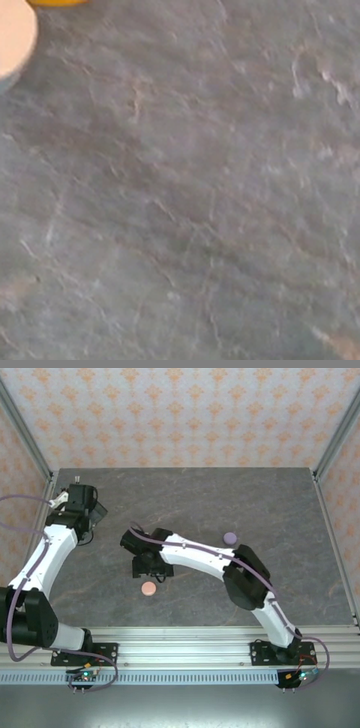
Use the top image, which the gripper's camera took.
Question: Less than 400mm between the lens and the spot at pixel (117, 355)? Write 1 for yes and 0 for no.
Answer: 1

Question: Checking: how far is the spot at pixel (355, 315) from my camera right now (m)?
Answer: 0.325m

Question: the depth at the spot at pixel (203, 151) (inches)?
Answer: 11.8in

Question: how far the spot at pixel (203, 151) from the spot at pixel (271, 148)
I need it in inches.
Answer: 1.4in

